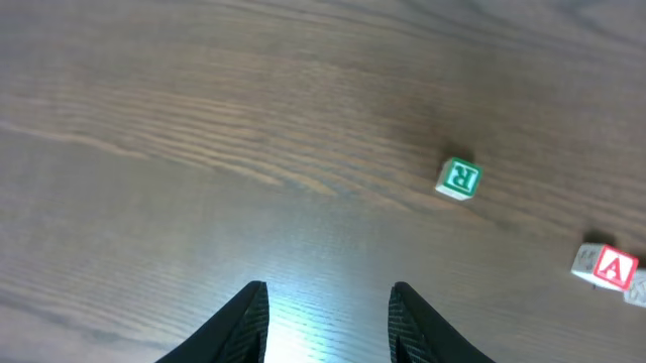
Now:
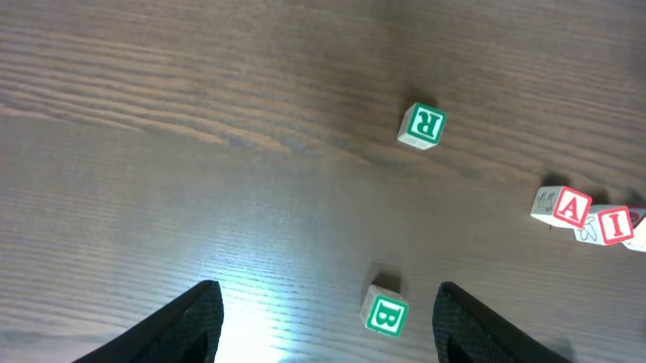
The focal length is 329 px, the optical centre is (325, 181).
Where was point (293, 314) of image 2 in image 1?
[328, 345]
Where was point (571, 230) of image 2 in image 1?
[617, 291]
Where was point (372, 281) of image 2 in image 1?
hidden
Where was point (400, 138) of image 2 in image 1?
[438, 188]
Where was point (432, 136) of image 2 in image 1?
[467, 189]
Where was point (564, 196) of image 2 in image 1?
[606, 255]
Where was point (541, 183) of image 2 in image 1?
[583, 239]
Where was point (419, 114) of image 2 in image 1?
[455, 168]
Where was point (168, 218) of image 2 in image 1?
[227, 246]
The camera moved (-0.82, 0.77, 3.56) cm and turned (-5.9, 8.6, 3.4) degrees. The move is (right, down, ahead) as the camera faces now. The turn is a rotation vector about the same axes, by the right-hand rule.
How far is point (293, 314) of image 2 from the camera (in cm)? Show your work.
Match in image 1: (328, 345)
Lens distortion: small
Without the rotation = (328, 345) rotated by (5.9, -8.6, -3.4) degrees = (288, 307)
Shift in y = 307 - 314 = -7 px, too small to triangulate
Depth ~ 29.8 cm
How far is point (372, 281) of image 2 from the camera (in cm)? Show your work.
Match in image 1: hidden, so can't triangulate
Depth ~ 30.3 cm
